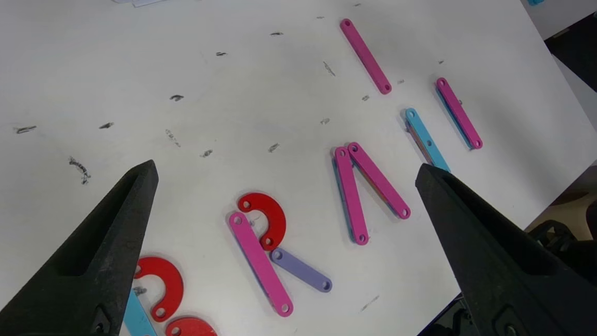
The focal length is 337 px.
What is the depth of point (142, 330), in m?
0.33
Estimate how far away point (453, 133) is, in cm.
53.6
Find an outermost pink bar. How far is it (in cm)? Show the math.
Location: (458, 114)
Edge pixels: (438, 78), (478, 148)
Size in the image = √((478 - 438)² + (148 - 78)²) = 81 px
True size ≈ 13.0 cm
Depth = focal length × true size / size in the image = 337 × 13.0 / 81 = 54.1 cm
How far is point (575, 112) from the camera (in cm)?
65.6
